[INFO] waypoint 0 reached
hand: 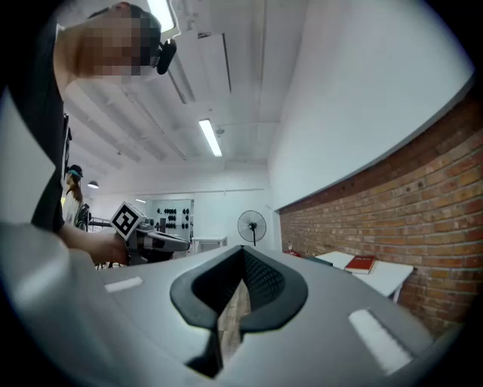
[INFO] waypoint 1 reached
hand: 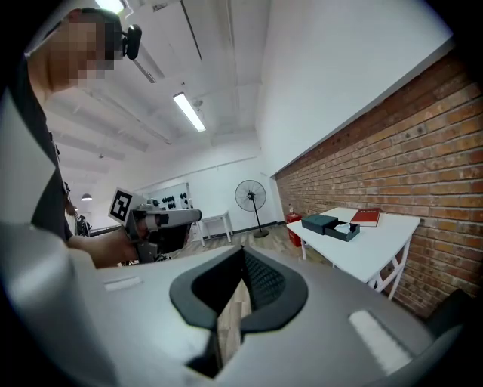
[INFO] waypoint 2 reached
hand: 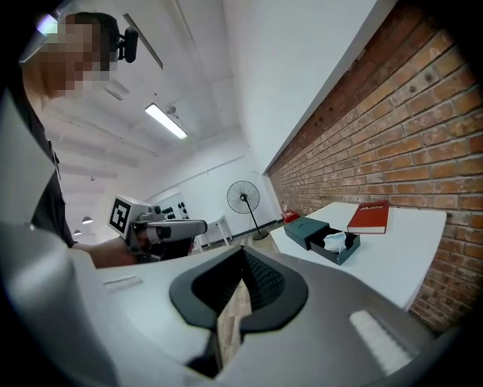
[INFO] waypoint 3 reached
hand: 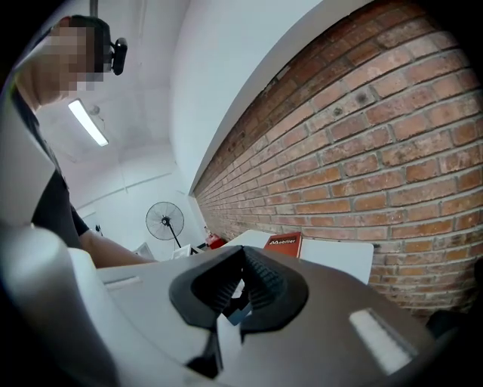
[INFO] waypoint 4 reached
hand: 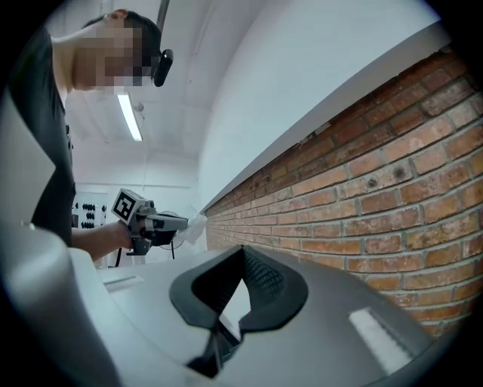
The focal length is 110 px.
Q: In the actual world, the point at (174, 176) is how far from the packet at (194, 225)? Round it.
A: approximately 10 ft
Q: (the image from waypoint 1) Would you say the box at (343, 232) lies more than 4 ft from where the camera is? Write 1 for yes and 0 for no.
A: 0
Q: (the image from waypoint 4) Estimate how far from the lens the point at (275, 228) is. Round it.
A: approximately 2 ft
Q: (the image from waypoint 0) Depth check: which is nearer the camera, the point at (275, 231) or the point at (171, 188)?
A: the point at (275, 231)
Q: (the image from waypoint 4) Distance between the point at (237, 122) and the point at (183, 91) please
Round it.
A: approximately 5 ft
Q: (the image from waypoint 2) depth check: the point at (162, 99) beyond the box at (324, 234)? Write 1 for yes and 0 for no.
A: 1
